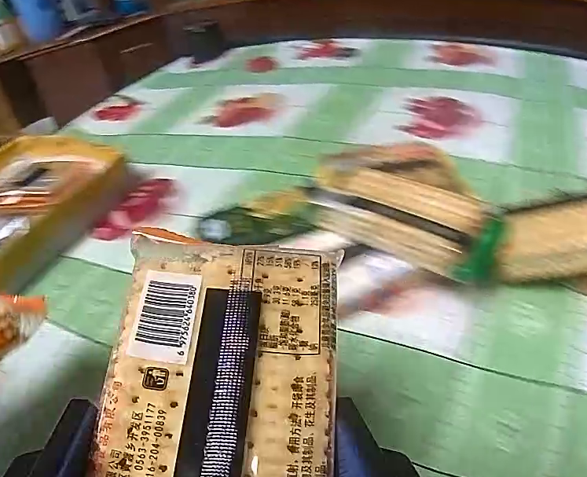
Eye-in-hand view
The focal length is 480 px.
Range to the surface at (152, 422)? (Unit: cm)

Approximately 10.0cm.

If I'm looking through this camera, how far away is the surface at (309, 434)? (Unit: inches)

Approximately 4.0in.

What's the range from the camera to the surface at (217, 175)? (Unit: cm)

Approximately 40.3cm.

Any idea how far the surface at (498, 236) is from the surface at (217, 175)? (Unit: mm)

Approximately 242mm.

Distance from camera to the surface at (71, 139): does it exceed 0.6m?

No.

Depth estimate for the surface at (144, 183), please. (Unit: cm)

Approximately 41.8cm.

